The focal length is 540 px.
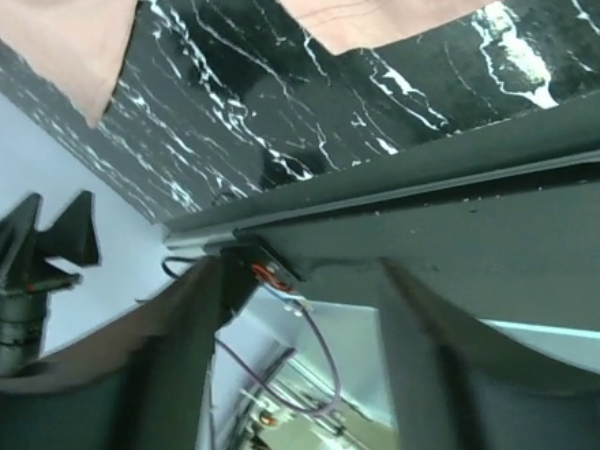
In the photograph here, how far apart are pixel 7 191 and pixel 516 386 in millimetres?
892

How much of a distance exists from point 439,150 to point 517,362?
0.23 meters

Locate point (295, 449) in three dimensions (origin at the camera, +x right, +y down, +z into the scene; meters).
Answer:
(-0.014, 0.647, 1.573)

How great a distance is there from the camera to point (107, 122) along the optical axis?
58.9 cm

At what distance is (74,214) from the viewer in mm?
524

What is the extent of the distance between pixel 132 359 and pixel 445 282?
1.137ft

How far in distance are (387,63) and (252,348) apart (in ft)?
2.70

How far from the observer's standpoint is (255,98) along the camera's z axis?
0.35 m

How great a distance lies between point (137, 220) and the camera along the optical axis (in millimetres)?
910

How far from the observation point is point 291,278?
0.62 meters

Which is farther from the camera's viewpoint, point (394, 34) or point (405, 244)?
point (405, 244)

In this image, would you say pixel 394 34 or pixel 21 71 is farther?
pixel 21 71

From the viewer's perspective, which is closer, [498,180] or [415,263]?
[498,180]

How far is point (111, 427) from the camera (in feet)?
0.21

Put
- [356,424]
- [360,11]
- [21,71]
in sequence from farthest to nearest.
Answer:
[356,424], [21,71], [360,11]

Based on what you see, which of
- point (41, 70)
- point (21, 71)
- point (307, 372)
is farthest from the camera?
point (307, 372)

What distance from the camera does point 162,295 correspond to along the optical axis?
4.54 inches

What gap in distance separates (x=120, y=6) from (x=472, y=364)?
13.71 inches

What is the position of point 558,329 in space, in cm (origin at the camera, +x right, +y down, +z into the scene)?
(17.0, 6.9, 35.3)

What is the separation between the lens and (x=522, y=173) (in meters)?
0.28

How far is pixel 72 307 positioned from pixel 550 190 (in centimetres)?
78.8

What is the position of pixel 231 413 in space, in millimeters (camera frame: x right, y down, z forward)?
(-123, 337, 972)

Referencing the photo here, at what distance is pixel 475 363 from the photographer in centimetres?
7.7
